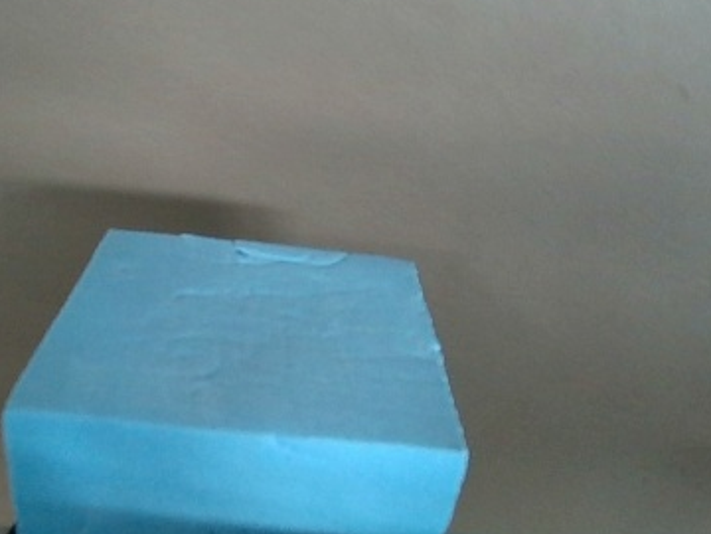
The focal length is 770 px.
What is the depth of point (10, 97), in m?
0.18
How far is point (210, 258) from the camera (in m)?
0.14
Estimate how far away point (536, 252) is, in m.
0.21
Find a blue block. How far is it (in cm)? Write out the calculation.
Position in the image: (237, 455)
Edge pixels: (8, 463), (465, 463)
Size in the image = 465 − 8 = 457 px
Physical size ≈ 6.1 cm
Depth = focal length × physical size / size in the image = 770 × 6.1 / 457 = 10.3 cm
